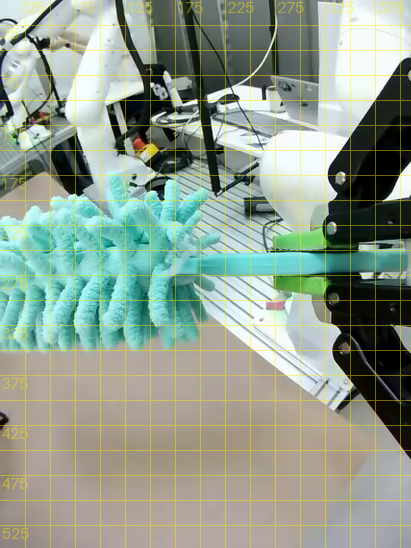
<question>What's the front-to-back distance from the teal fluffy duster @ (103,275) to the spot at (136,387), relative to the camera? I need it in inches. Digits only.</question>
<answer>11.8</answer>
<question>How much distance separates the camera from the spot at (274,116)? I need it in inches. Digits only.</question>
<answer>46.7</answer>
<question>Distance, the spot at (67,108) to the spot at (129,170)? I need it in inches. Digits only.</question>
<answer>13.0</answer>
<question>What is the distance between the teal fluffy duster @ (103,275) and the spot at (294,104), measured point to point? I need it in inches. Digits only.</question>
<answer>46.5</answer>
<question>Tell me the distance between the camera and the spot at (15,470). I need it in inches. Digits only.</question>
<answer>12.8</answer>
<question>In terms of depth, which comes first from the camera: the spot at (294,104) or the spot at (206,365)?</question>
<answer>spot at (206,365)</answer>
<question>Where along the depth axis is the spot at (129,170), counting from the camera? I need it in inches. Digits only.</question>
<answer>40.6</answer>
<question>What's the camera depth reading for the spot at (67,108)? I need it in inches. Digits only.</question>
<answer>29.5</answer>
